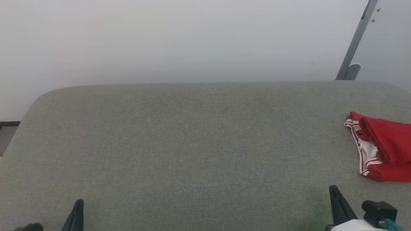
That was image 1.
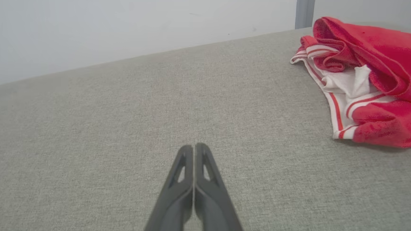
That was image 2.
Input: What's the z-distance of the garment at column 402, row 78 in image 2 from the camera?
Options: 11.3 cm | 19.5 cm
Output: 19.5 cm
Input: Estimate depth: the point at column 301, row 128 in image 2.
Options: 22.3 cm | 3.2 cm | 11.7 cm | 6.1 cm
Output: 22.3 cm
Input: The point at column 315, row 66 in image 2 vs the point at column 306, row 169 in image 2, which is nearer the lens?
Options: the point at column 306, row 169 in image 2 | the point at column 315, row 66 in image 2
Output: the point at column 306, row 169 in image 2
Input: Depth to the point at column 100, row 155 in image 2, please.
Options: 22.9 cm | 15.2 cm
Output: 22.9 cm
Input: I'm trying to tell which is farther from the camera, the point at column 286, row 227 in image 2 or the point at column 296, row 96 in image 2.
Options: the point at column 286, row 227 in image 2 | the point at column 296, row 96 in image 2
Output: the point at column 296, row 96 in image 2
